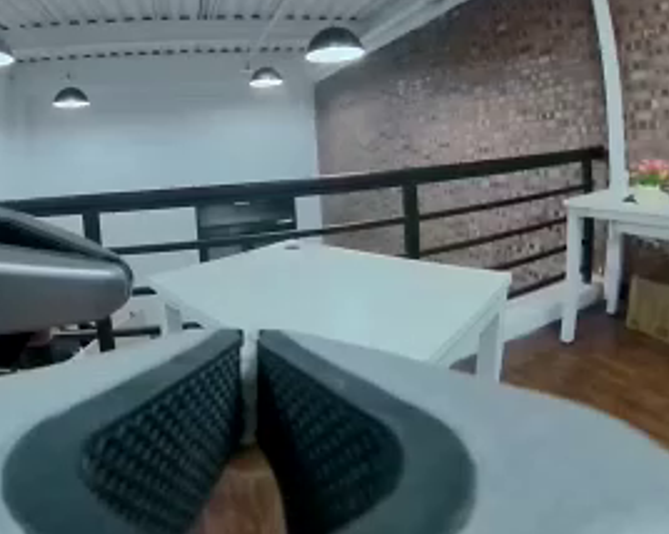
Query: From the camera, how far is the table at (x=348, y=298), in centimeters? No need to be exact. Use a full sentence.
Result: The range from the camera to the table at (x=348, y=298) is 94 cm.
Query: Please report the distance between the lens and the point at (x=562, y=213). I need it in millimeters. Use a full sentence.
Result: In this image, the depth of the point at (x=562, y=213) is roughly 2817 mm.
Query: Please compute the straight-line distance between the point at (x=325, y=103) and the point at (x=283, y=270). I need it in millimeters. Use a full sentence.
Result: The direct distance between the point at (x=325, y=103) and the point at (x=283, y=270) works out to 5906 mm.
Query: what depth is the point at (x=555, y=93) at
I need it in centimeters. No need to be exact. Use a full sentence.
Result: The z-distance from the camera to the point at (x=555, y=93) is 256 cm.
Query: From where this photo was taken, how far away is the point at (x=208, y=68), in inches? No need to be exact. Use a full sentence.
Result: From the lens, the point at (x=208, y=68) is about 210 in away.
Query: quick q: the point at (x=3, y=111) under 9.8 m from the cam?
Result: yes
